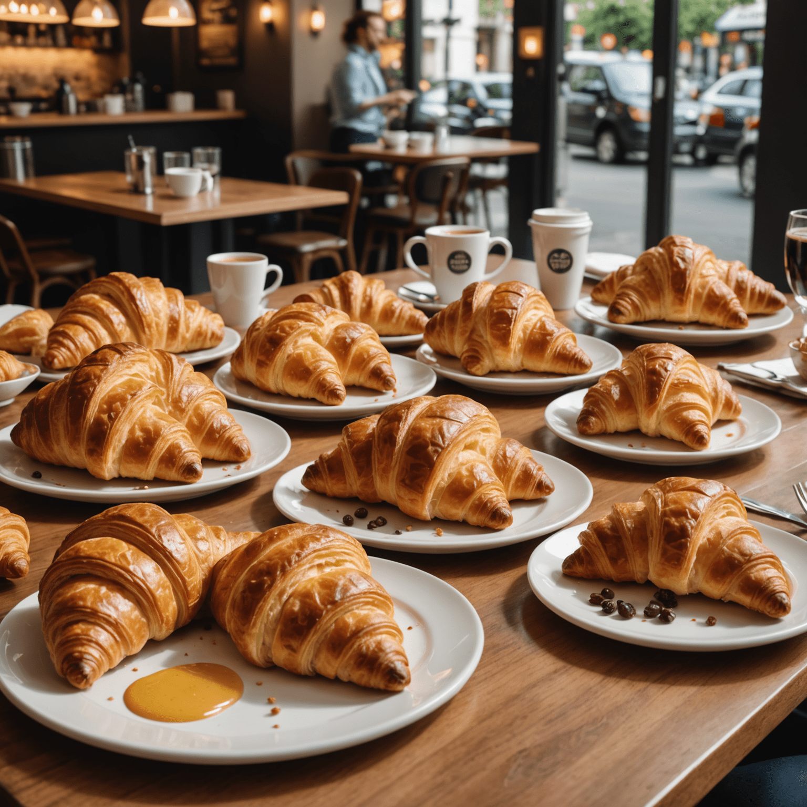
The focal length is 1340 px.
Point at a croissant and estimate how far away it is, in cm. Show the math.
Location: (431, 463)
Edges: (320, 456), (545, 473)
Span in pixels = √((545 - 320)² + (473 - 456)²) = 226 px
Actual span ≈ 16.4 cm
Depth = focal length · actual span / span in pixels = 1340 · 16.4 / 226 = 97.2 cm
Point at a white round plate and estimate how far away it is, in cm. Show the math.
Location: (454, 531)
Edges: (284, 514), (587, 507)
Span in pixels = √((587 - 284)² + (514 - 507)²) = 303 px
Actual span ≈ 22.0 cm
Depth = focal length · actual span / span in pixels = 1340 · 22.0 / 303 = 97.3 cm
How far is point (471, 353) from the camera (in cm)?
112.0
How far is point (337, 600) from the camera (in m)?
0.888
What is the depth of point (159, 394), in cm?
100.9
